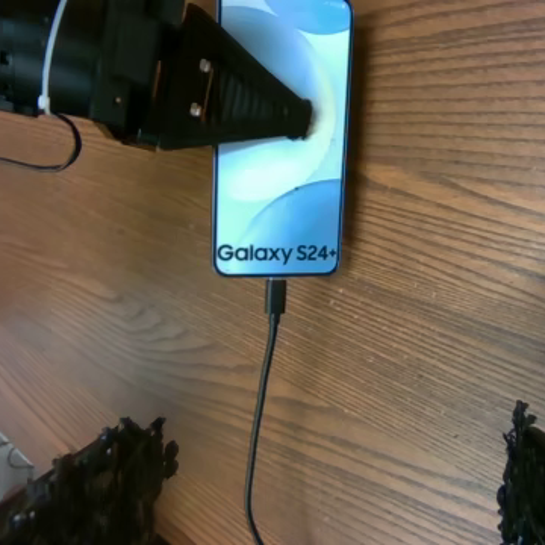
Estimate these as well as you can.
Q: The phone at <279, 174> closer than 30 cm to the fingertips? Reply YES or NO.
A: YES
